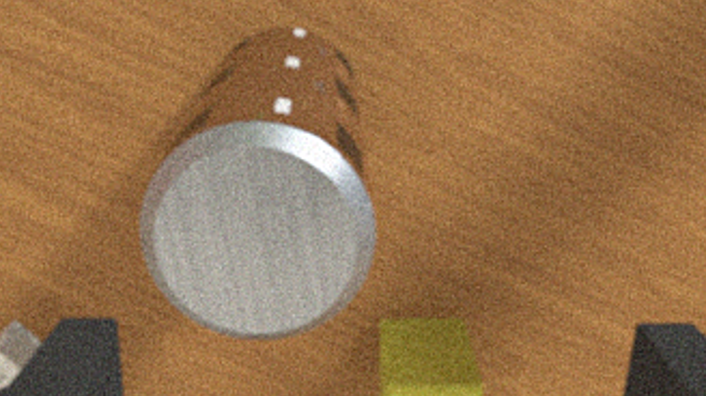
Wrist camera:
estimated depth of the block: 30 cm.
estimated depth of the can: 18 cm.
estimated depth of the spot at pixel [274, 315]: 19 cm.
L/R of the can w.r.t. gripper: Left.
